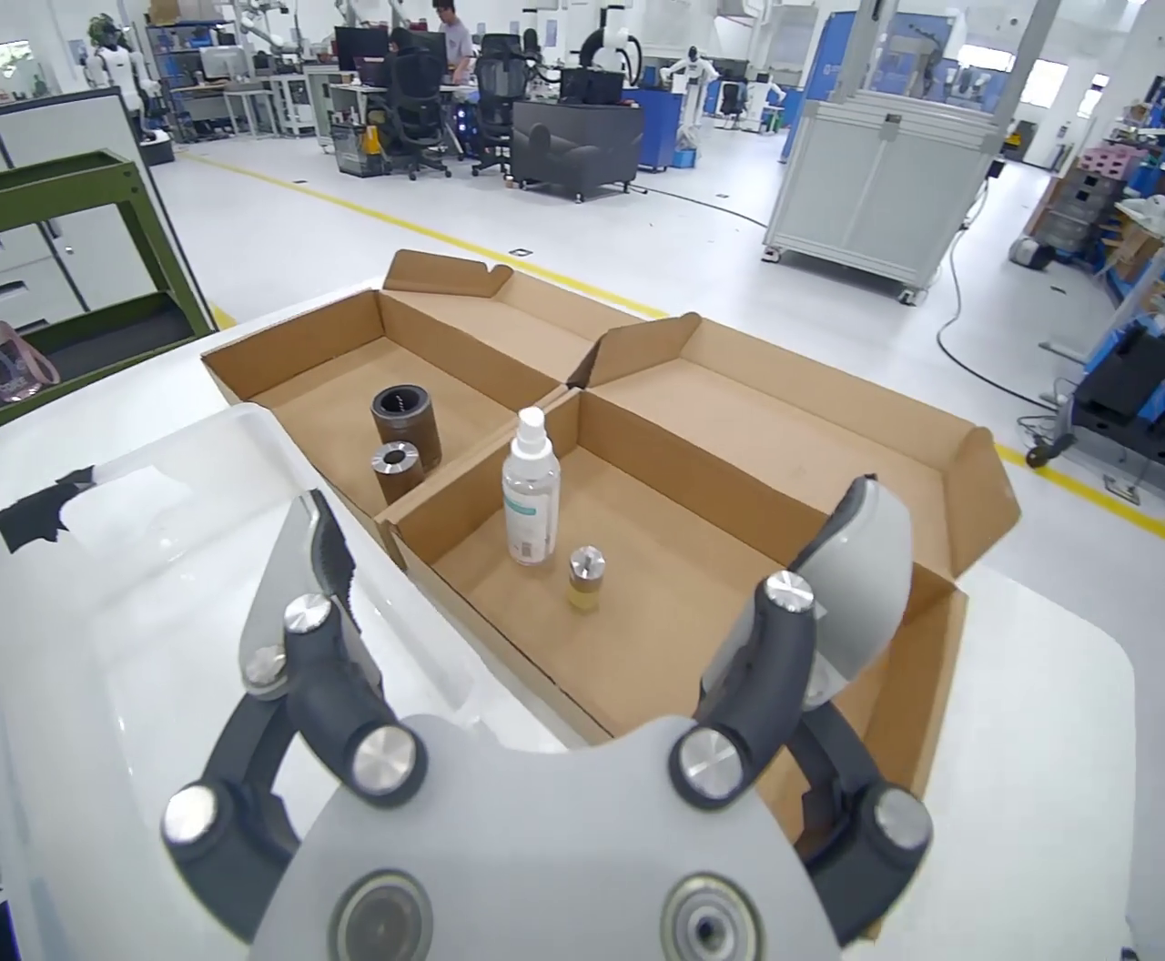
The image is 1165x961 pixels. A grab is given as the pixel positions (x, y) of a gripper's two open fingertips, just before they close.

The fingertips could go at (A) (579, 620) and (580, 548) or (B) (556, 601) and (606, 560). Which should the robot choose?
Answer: B

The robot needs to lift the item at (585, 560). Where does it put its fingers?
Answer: [[553, 615], [610, 551]]

